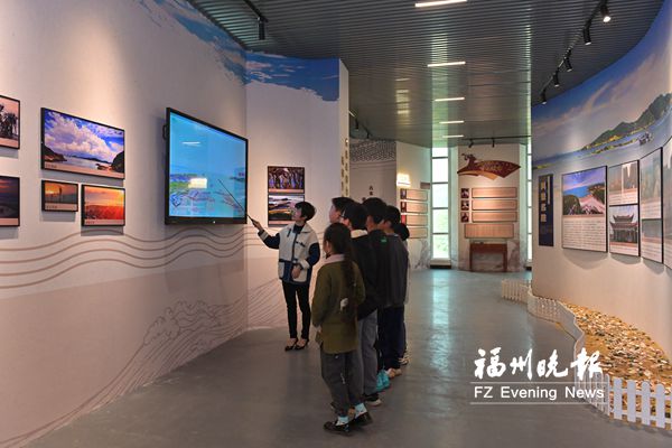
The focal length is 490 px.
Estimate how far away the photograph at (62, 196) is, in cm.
329.5
